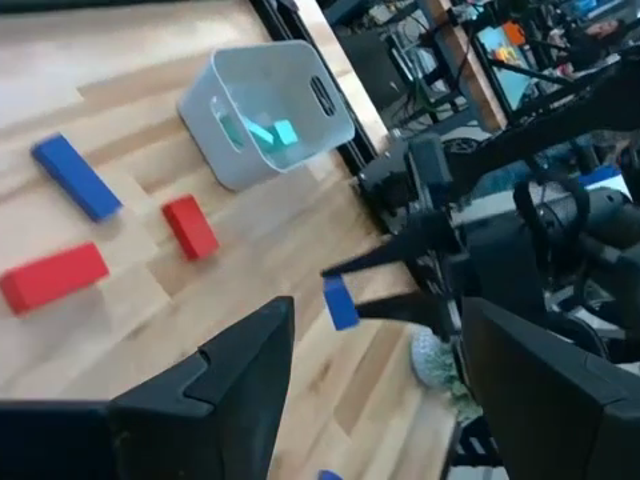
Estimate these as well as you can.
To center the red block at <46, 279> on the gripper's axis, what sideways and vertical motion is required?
Left 22.5 centimeters, down 7.2 centimeters.
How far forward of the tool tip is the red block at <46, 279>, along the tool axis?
18.0 centimeters.
